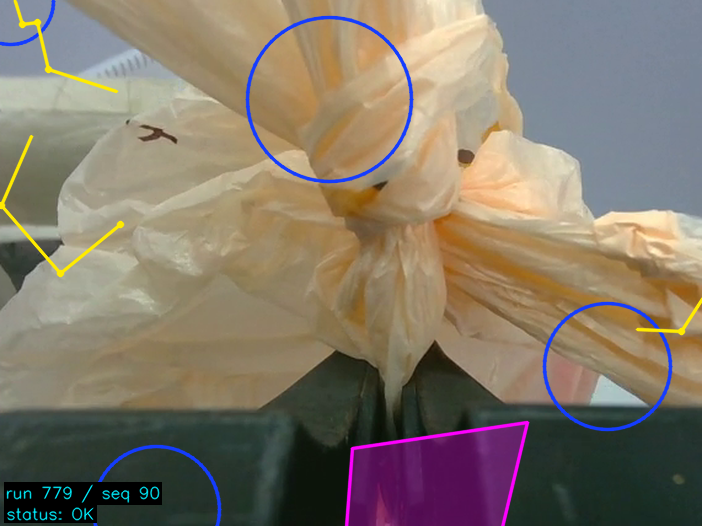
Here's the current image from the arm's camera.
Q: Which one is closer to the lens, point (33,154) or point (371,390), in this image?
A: point (371,390)
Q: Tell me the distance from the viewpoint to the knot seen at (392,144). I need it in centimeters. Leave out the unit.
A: 8.9
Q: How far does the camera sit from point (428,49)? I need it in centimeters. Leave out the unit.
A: 9.0
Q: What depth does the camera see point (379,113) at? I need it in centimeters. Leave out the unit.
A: 9.0
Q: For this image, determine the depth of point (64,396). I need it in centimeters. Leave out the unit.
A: 17.7
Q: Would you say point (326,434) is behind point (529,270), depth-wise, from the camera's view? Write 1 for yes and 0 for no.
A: 0
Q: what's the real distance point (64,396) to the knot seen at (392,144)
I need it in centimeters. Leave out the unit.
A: 14.5
